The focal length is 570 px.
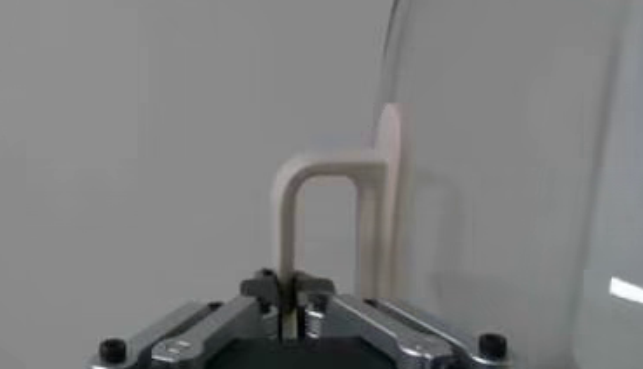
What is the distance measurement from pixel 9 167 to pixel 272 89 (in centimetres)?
28.7

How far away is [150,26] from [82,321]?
32.7 centimetres

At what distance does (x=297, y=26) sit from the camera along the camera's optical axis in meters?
0.551

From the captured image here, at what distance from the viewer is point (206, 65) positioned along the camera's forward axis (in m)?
0.553

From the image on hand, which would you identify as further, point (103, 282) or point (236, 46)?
point (103, 282)

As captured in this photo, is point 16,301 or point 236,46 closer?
point 236,46

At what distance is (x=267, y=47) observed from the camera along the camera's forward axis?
554mm

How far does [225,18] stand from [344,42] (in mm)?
118

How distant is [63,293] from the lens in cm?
60.1

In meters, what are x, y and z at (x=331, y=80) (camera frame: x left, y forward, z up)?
(-0.009, 0.565, 0.103)

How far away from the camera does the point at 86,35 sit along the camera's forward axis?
53.6 cm

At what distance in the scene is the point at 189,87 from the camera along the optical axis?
1.829 feet

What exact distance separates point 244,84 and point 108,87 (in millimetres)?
137

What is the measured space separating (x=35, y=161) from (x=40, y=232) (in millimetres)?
78

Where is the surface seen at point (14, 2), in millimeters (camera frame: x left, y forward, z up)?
(302, 522, 179)

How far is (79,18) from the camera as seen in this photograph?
0.531 meters

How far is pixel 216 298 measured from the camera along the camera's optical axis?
24.28 inches

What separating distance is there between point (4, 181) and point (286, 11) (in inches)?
13.48

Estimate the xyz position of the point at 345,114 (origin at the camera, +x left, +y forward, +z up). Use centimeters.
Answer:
(-2.2, 57.4, 7.1)

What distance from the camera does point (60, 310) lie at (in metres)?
0.606
